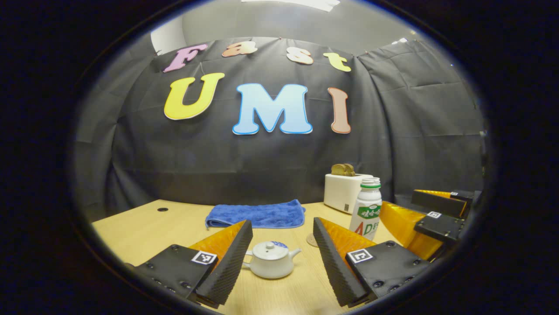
measured depth of the point at x=253, y=62	506 millimeters
distance between the point at x=177, y=196 and the point at x=347, y=154	836 millimeters
the point at x=177, y=196 distance from viewpoint	520 millimeters
distant one of the point at x=221, y=109, the point at x=347, y=154	the point at x=347, y=154
